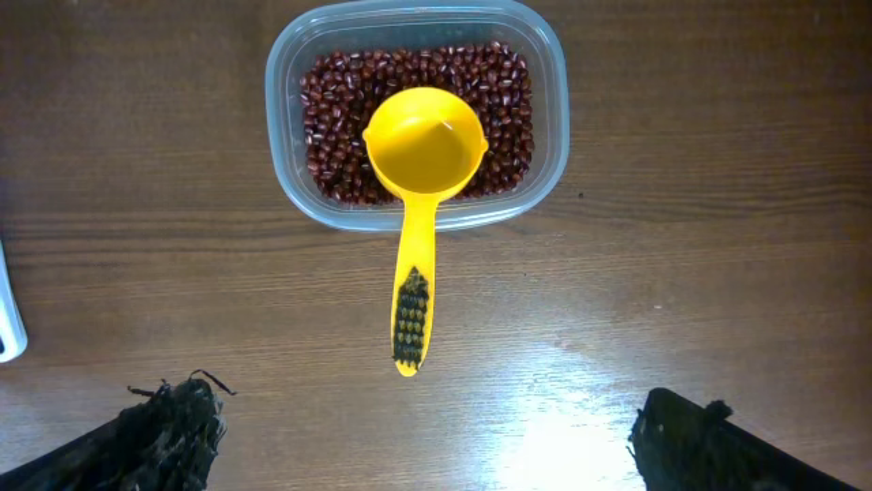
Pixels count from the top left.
[request] What is the current distance between the fingertips and the bowl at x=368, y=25, in inches? Answer in JSON.
[reply] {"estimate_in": 8.2}
[request] In the end effector's frame, what is the left/right and up/down move toward the yellow scoop, in inches? Answer in JSON. Use signs: + is right and up.
[reply] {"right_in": -0.2, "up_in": 1.0}
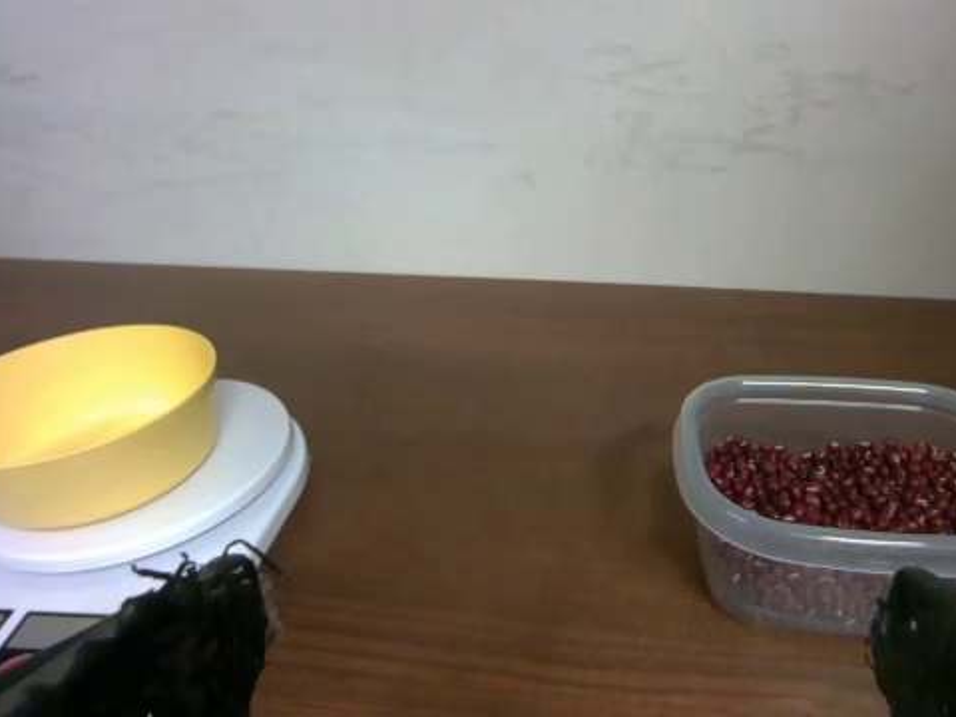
[request] What is the current distance between the fingertips and the scale at x=36, y=580, in inches? Answer in JSON.
[reply] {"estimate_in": 11.7}
